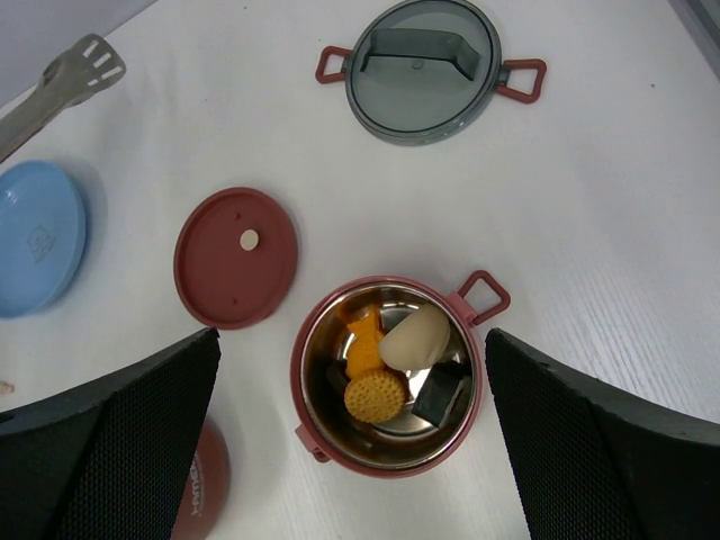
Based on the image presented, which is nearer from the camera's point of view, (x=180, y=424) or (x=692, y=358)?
(x=180, y=424)

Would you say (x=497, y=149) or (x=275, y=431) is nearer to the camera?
(x=497, y=149)

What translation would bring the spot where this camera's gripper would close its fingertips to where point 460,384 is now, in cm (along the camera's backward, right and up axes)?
(-16.8, 7.6, -5.9)

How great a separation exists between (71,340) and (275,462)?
299 mm

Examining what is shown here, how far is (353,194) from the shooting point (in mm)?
419

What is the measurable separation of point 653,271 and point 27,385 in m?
0.667

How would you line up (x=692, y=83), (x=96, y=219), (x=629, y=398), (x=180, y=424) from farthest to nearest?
(x=96, y=219)
(x=692, y=83)
(x=180, y=424)
(x=629, y=398)

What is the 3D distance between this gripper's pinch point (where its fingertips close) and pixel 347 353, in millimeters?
236

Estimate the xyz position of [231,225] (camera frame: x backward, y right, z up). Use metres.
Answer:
(-0.457, -0.133, 0.050)

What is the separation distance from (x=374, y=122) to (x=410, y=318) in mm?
195

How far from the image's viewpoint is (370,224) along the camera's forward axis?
40.9cm

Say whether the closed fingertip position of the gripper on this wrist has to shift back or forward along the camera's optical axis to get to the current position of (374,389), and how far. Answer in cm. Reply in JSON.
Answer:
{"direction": "forward", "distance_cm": 20.2}

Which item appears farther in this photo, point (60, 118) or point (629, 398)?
point (60, 118)

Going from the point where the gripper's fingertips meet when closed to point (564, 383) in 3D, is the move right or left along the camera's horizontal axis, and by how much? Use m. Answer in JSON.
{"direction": "right", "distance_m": 0.049}

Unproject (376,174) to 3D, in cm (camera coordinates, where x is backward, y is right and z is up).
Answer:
(-41.4, 1.5, 9.3)

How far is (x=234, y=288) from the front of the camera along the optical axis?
445mm

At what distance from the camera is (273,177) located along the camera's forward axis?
1.485 feet

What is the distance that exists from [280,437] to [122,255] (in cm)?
28.4

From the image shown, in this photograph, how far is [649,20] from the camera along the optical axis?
353mm

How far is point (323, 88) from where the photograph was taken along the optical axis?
449mm

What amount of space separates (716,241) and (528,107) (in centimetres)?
17.5

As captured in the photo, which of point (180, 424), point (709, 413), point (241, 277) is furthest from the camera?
point (241, 277)

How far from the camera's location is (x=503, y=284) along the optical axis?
0.362 m

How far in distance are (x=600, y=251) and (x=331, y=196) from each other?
0.782 ft

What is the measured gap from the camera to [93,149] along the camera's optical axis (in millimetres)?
551

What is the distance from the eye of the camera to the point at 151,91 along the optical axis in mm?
532

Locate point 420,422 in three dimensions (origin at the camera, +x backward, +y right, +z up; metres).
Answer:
(-0.358, 0.049, -0.121)
